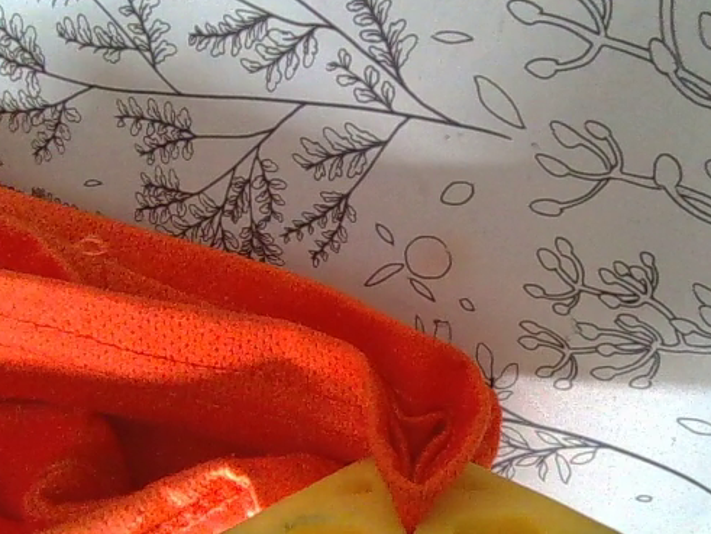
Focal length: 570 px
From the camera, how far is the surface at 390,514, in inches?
2.8 in.

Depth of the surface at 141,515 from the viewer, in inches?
3.7 in.

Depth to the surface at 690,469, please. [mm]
101 mm.

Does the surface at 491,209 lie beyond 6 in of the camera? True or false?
False.

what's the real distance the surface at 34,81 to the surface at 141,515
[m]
0.093 m.

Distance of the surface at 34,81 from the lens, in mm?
127 mm.

